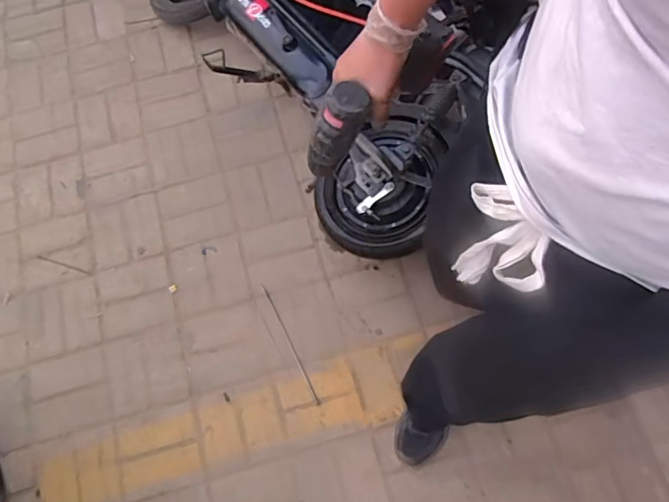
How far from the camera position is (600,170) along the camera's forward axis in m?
0.293

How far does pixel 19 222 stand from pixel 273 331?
0.769 meters

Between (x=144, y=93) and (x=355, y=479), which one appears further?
(x=144, y=93)

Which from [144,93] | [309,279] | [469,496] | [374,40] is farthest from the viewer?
[144,93]

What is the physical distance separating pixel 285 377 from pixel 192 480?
310 millimetres

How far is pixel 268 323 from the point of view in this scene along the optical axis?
1248 millimetres

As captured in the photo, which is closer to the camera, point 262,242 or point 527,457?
point 527,457

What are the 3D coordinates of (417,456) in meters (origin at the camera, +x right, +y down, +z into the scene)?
(0.184, 0.457, 1.097)

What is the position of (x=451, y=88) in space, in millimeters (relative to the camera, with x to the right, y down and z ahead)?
(259, -358, 1090)

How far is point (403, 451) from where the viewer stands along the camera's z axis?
1095mm

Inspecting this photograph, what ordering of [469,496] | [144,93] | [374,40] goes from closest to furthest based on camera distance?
1. [374,40]
2. [469,496]
3. [144,93]

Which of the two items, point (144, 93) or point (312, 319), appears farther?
point (144, 93)

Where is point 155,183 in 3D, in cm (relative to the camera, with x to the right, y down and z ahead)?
(-50.1, -18.9, 137.9)

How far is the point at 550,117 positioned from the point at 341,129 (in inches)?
10.13

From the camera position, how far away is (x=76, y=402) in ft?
3.929

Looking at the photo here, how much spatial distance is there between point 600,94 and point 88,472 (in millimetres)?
1280

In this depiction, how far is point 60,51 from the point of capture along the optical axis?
60.93 inches

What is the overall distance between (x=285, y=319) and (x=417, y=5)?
90.5 cm

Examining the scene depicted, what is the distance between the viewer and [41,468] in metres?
1.155

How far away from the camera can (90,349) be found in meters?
1.244

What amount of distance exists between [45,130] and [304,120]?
771 millimetres

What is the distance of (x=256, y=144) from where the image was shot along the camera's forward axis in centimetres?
140.5

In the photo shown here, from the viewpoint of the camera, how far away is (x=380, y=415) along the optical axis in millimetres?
1168
